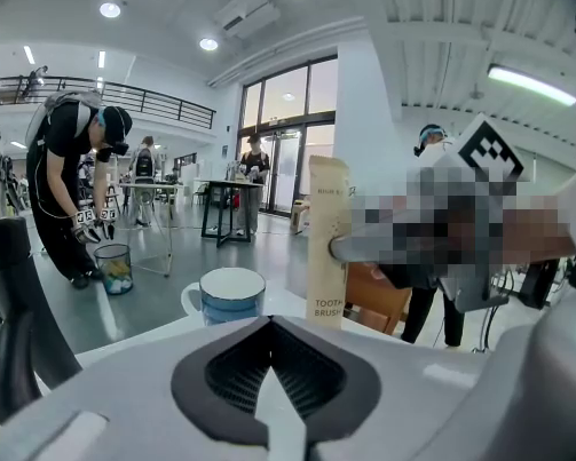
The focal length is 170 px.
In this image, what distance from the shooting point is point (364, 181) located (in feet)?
10.135

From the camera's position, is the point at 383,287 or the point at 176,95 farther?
the point at 176,95

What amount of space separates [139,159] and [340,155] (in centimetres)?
349.8

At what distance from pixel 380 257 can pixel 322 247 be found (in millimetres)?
57

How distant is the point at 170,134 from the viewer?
424.1cm

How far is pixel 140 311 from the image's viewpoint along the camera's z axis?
68.1 centimetres

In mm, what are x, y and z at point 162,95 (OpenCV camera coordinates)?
(-3761, -4195, 3689)

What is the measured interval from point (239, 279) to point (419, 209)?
0.189 metres

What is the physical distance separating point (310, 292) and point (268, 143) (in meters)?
5.182

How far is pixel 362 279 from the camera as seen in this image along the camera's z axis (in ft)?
2.984

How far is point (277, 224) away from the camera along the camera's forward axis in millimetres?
3598

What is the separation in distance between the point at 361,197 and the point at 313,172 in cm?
332.6

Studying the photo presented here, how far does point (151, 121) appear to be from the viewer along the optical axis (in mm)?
3652

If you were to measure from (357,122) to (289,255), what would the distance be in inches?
116.33

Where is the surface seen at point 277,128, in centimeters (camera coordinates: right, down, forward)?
(-25.3, -283.9, 440.0)

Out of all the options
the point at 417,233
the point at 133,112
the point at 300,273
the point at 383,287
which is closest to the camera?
the point at 417,233

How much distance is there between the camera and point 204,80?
455.9cm

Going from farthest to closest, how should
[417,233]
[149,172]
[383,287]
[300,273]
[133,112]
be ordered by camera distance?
[133,112] → [149,172] → [300,273] → [383,287] → [417,233]

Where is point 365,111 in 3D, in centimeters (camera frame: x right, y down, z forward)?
(154.9, -231.4, 286.9)

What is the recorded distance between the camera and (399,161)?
2.729 metres

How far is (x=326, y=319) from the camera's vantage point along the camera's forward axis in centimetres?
17.1

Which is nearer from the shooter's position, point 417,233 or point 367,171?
point 417,233

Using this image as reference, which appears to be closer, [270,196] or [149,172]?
[149,172]
